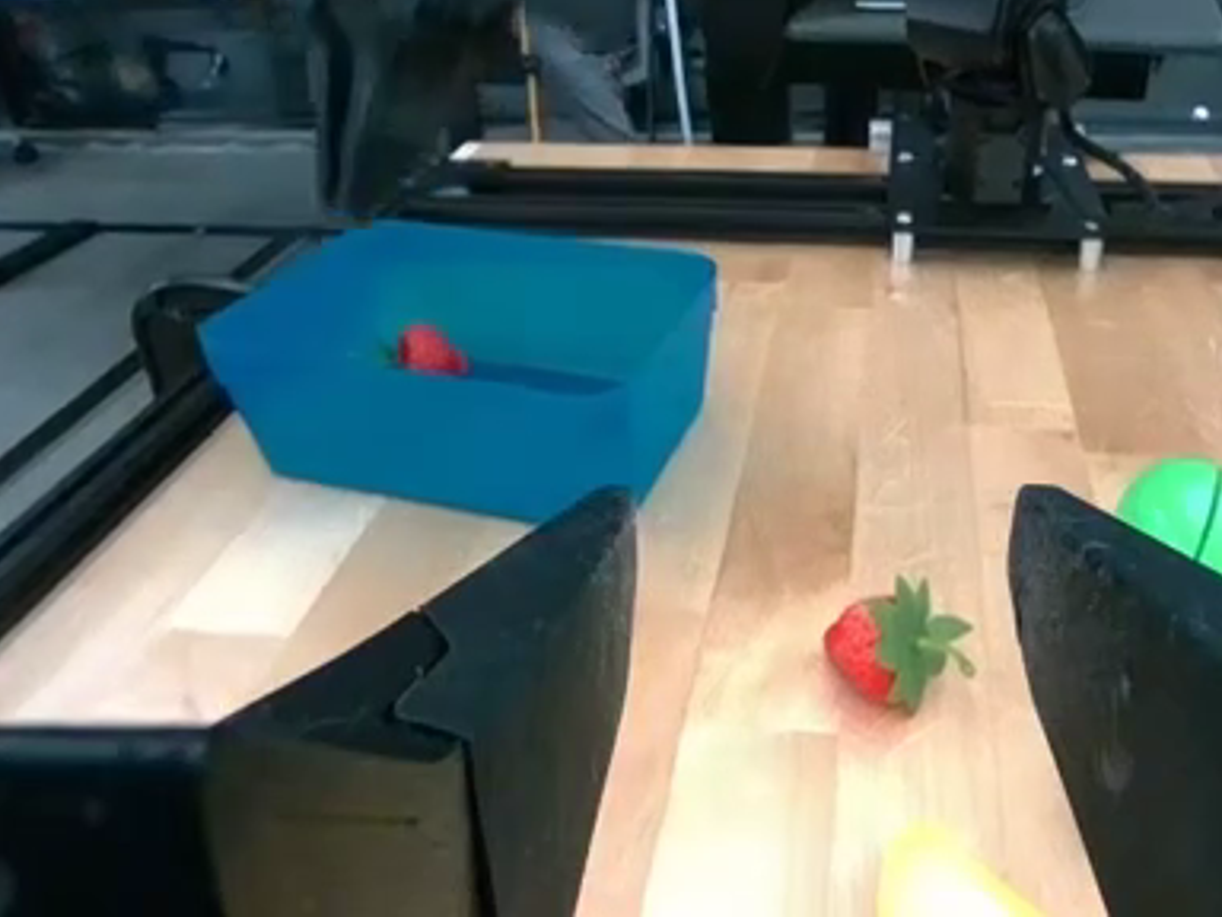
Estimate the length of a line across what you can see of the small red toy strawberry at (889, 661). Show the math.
Actual span: about 3.3 cm
Opposite edges: (860, 691), (936, 615)
Span in pixels = sqrt((936 - 860)^2 + (691 - 615)^2) = 107 px
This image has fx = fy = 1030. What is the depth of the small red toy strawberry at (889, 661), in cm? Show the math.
Distance = focal length * actual span / span in pixels = 1030 * 3.3 / 107 = 31.8 cm
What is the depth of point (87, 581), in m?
0.377
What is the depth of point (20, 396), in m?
2.015
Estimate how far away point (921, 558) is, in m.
0.377
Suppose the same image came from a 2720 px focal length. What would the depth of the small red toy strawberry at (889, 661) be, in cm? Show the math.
Distance = focal length * actual span / span in pixels = 2720 * 3.3 / 107 = 83.9 cm
